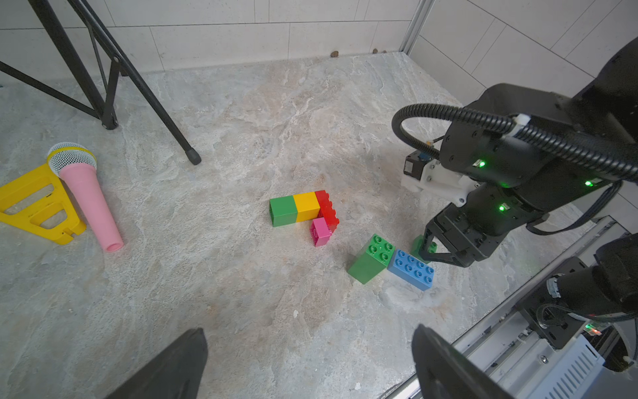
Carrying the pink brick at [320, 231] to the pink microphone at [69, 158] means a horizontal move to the left in the frame.
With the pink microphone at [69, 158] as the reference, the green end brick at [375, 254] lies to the right in the picture.
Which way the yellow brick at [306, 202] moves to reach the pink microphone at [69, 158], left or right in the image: left.
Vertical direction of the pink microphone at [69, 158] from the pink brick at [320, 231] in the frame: up
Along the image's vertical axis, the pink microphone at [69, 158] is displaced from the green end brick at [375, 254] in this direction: up.
